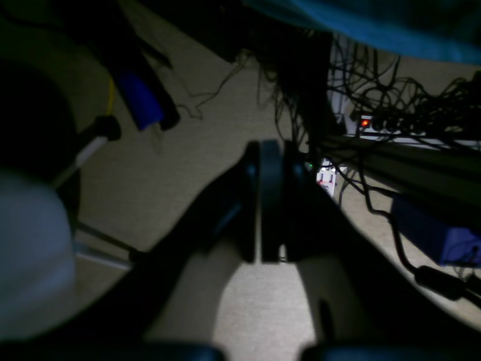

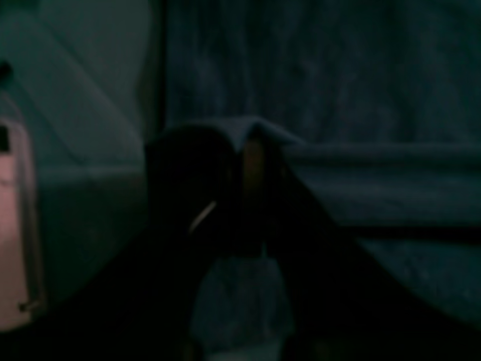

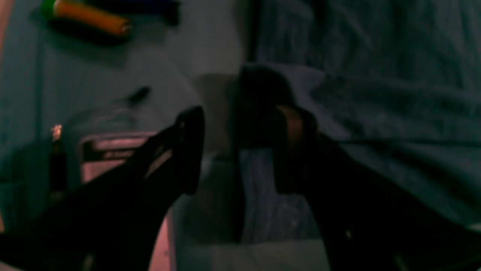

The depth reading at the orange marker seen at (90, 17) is 5in.
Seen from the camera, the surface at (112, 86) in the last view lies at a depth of 5in.
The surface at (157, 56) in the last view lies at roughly 5in from the camera.
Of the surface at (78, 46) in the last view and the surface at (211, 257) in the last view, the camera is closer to the surface at (78, 46) in the last view.
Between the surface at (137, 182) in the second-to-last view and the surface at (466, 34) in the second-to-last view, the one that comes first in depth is the surface at (137, 182) in the second-to-last view.
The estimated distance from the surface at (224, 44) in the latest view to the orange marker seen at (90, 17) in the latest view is 3in.
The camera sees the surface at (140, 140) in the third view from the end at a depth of 38in.
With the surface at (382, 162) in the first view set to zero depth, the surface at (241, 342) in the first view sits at 26in.
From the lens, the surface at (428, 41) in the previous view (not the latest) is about 6in away.
